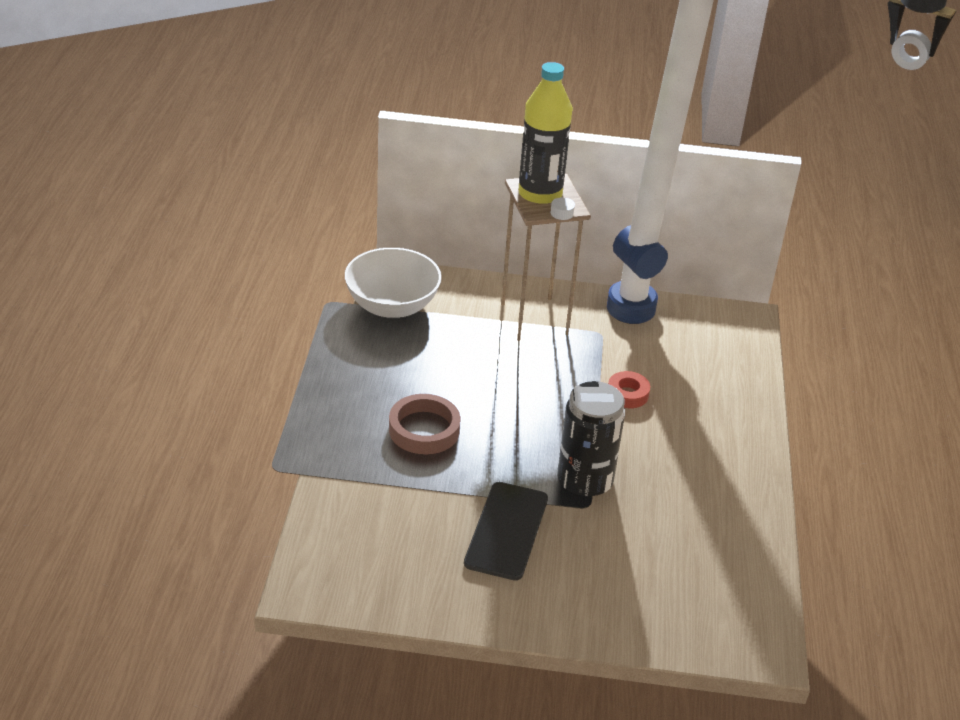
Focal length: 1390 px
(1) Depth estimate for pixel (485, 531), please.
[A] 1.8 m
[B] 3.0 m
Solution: A
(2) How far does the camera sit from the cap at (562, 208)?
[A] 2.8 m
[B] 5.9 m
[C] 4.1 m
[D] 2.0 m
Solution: D
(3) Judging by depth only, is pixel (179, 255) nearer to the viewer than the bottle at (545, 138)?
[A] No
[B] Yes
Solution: A
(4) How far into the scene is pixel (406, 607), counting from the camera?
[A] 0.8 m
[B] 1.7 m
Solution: B
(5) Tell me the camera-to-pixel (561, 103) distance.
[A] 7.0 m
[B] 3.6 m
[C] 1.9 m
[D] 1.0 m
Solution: C
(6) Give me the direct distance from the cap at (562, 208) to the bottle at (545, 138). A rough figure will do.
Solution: 0.1 m
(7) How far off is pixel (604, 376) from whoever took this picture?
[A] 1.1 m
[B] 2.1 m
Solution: B
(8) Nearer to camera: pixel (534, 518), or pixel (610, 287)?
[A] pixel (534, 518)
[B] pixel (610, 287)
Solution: A
